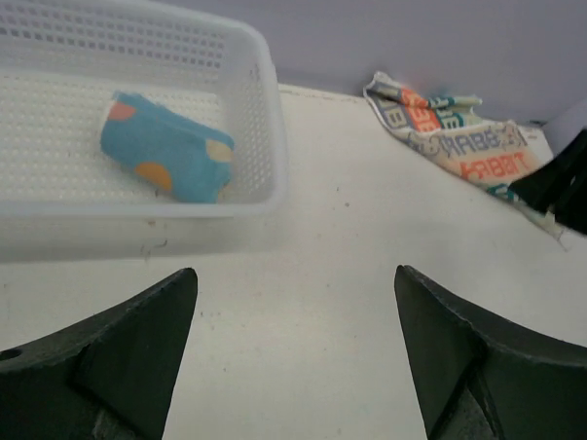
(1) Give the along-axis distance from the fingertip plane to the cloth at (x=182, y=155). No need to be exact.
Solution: 24 cm.
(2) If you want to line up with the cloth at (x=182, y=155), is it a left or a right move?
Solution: Left.
